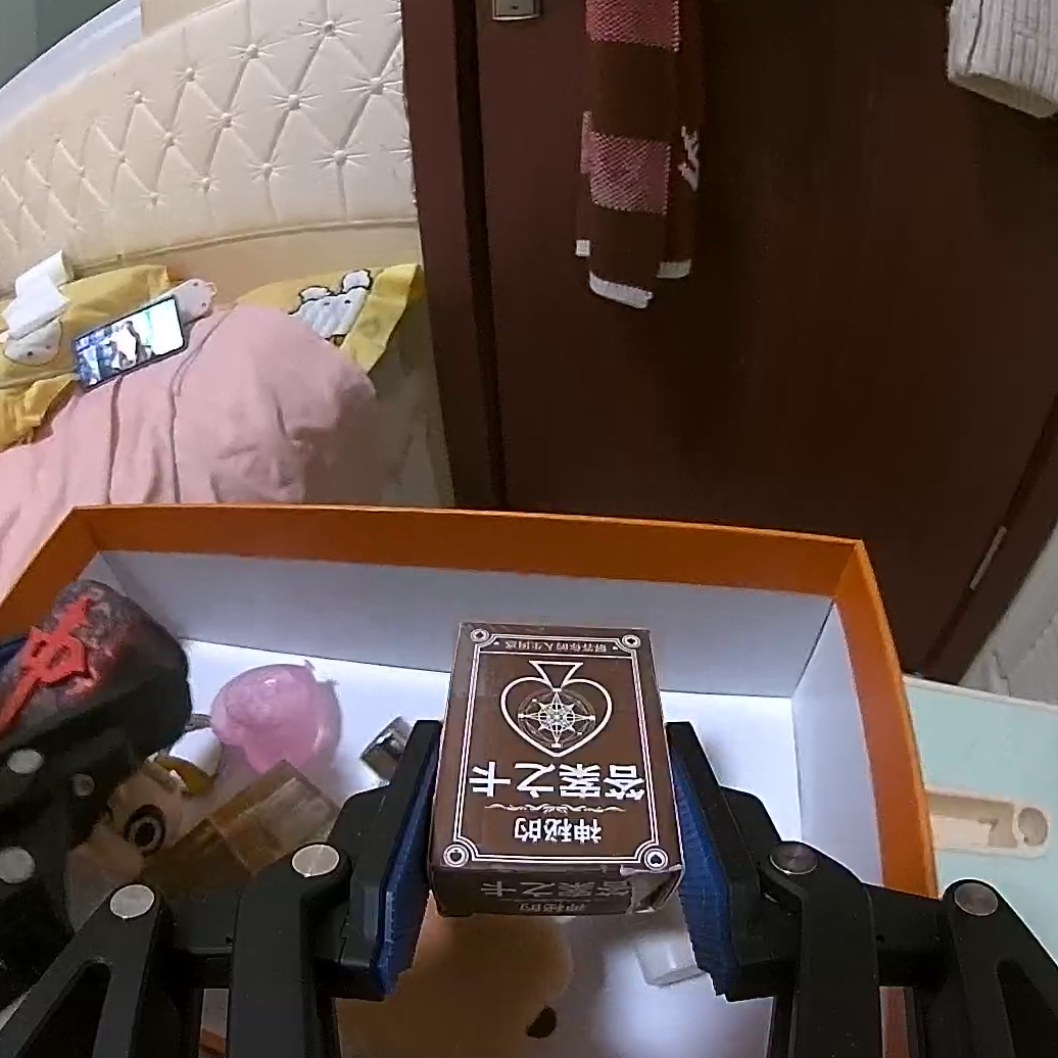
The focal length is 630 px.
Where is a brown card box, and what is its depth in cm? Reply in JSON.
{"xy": [552, 807], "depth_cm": 9.8}
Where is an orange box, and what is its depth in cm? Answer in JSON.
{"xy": [774, 655], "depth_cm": 16.8}
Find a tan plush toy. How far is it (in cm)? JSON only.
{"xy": [479, 987], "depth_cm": 10.8}
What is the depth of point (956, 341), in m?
0.517
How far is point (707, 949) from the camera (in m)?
0.074
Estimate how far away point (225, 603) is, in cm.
19.0
